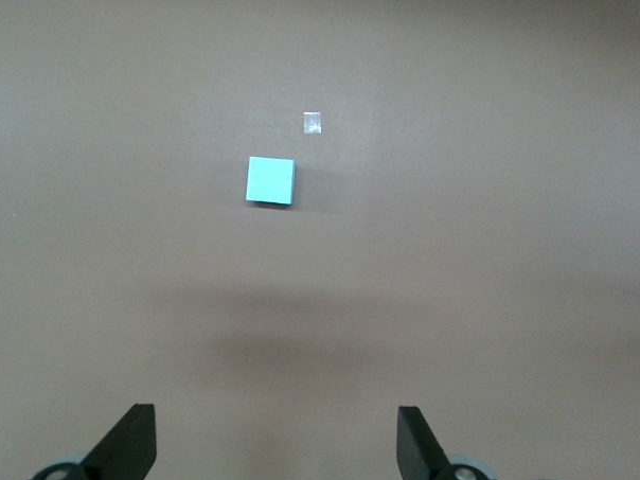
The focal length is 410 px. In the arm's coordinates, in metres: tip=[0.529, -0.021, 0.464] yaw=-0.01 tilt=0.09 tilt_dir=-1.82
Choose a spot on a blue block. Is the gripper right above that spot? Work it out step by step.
Blue block: at (270, 180)
Going straight down, the gripper lands at: (304, 246)
Gap right in the image ≈ -0.043 m
Gap up in the image ≈ 0.098 m
Image right, in the arm's axes = (cos(yaw), sin(yaw)) = (cos(-0.01), sin(-0.01)) = (1.000, -0.010)
Image up, in the arm's axes = (-sin(yaw), cos(yaw)) = (0.010, 1.000)
Move = gap right × image right + gap up × image up = -0.043 × (1.000, -0.010) + 0.098 × (0.010, 1.000) = (-0.042, 0.098) m
Goal = tip + move = (0.529, -0.021) + (-0.042, 0.098) = (0.487, 0.077) m
Distance to move = √((-0.042)² + 0.098²) = 0.107 m
Lined up (within 0.02 m)? 0.107 ≥ 0.02, so no
